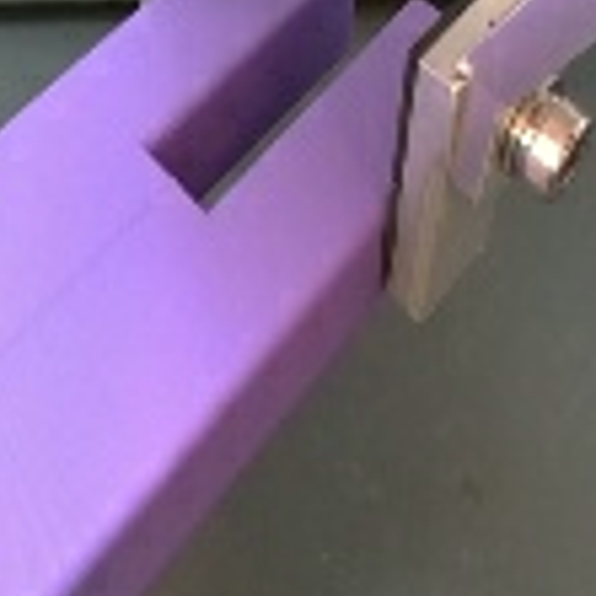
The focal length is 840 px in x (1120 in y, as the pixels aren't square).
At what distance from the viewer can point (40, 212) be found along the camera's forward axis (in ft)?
0.39

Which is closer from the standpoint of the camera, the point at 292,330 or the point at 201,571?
the point at 292,330

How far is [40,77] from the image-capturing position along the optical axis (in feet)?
0.86

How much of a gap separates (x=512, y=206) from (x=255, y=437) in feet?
0.47

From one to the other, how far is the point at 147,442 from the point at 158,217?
0.087 feet

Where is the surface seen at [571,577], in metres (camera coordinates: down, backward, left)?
(0.047, -0.189, -0.061)

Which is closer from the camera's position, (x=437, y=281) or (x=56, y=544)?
(x=56, y=544)

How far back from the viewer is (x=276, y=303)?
4.50 inches

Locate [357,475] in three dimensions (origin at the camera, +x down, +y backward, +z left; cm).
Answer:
(3.1, -19.9, -1.4)

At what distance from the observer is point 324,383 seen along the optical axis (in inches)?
8.29

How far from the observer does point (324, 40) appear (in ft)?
0.49

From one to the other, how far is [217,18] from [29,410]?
0.193 feet

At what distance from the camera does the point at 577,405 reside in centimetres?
21.0

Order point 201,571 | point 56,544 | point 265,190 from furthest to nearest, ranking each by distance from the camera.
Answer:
1. point 201,571
2. point 265,190
3. point 56,544

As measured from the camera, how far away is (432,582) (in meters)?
0.19

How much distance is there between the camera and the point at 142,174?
0.401 ft

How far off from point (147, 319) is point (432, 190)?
40 millimetres

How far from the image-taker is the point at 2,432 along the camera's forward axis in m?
0.10

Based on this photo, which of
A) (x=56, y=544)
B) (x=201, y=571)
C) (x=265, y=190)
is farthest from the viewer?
(x=201, y=571)

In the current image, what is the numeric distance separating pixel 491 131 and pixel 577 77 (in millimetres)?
180

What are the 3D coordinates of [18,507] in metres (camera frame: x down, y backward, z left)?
(0.019, -0.100, 0.034)

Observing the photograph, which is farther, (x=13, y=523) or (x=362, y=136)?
(x=362, y=136)

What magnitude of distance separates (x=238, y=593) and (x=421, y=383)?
2.42 inches
